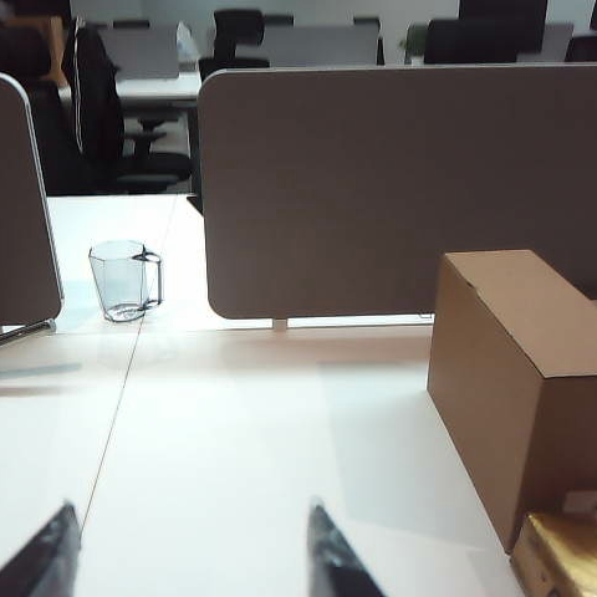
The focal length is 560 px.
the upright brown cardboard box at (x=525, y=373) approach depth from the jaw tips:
0.275 m
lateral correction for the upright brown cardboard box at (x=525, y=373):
right
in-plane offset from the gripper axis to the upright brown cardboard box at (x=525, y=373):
0.211 m to the right / 0.170 m down
